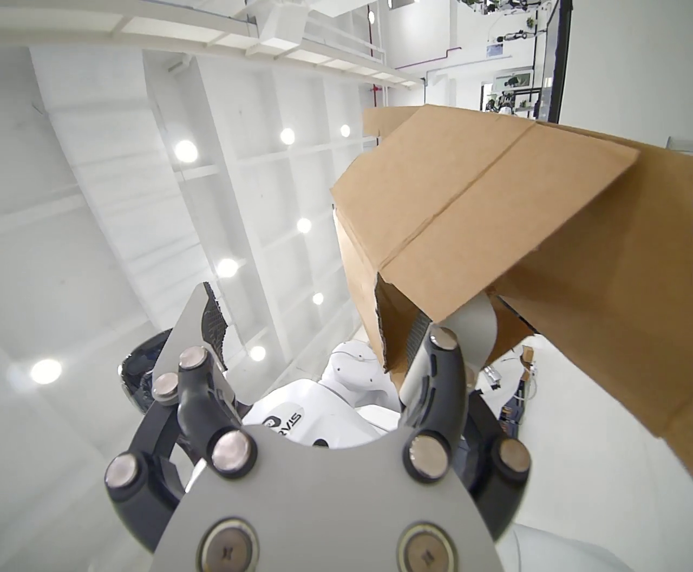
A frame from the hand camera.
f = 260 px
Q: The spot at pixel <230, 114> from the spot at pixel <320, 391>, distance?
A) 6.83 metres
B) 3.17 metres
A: A
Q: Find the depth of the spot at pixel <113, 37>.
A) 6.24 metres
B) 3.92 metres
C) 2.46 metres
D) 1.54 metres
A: B
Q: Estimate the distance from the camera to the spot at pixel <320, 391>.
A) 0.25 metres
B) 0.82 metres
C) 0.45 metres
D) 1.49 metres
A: C
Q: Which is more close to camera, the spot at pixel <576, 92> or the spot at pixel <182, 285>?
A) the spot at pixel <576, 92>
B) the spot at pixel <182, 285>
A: A
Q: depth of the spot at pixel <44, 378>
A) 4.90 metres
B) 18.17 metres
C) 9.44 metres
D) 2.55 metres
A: A
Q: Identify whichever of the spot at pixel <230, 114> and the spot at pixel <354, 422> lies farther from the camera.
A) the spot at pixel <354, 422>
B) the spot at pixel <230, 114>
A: B
